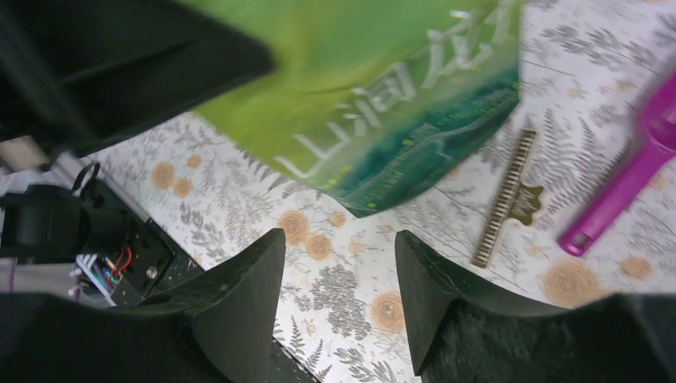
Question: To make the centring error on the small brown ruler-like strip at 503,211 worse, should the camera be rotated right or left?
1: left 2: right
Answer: 1

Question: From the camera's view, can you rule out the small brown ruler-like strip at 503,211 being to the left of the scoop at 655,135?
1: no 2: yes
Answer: 1

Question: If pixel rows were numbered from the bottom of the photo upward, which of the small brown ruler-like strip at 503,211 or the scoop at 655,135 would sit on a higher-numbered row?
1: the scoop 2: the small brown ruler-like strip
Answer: 1

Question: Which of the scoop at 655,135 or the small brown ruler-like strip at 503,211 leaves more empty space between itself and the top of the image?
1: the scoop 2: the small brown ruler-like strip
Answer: 2

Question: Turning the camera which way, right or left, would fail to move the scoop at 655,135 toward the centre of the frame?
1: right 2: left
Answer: 2

